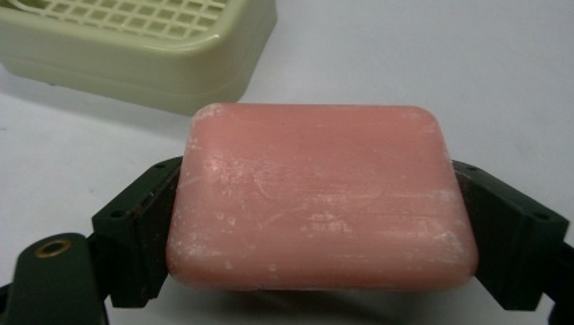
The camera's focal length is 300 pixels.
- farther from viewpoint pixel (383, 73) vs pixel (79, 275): Pixel (383, 73)
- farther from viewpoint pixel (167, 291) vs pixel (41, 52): Pixel (41, 52)
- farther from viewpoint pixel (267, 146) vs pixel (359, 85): Pixel (359, 85)
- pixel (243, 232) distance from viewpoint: 6.4cm
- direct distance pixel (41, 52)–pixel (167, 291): 10.7cm
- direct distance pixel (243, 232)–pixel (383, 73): 10.9cm
